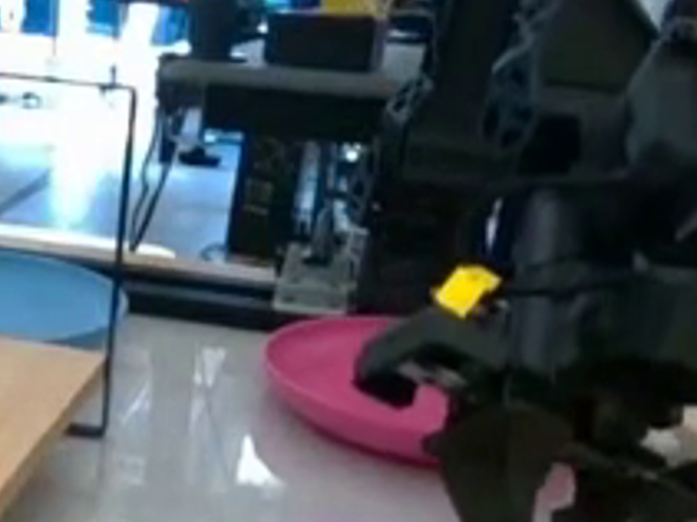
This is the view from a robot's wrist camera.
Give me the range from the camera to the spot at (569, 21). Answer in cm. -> roughly 50.8 cm
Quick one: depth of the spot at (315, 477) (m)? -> roughly 0.540 m
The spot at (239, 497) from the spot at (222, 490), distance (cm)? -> roughly 1.0 cm
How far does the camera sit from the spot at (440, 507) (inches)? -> roughly 20.9 in
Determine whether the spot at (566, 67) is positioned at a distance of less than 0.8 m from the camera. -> yes
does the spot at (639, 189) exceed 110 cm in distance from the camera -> no
